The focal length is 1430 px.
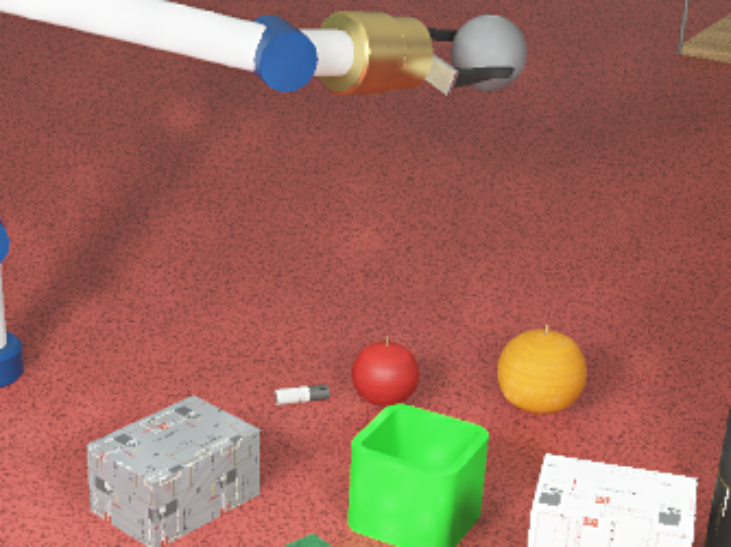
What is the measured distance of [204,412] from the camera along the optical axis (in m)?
1.176

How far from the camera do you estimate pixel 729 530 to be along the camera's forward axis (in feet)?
3.480

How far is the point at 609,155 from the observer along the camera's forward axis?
1.995 metres

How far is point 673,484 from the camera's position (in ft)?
3.067

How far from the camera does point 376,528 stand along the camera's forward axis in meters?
1.130

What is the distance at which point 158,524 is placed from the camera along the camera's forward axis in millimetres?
1095

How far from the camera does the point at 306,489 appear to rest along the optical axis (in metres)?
1.196
